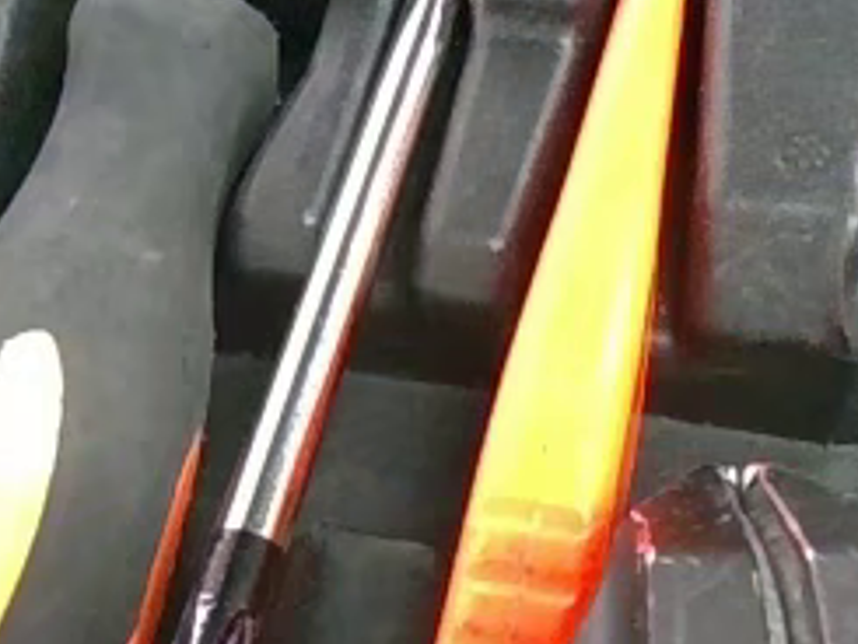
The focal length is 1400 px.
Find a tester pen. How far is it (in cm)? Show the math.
Pixel: (527, 614)
Edges: (466, 522), (605, 556)
Apparent size = √((605 − 466)² + (556 − 522)²) = 143 px
Physical size ≈ 1.0 cm
Depth = focal length × physical size / apparent size = 1400 × 1.0 / 143 = 9.8 cm
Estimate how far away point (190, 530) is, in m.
0.110
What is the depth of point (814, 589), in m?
0.101
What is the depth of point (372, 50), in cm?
12.3
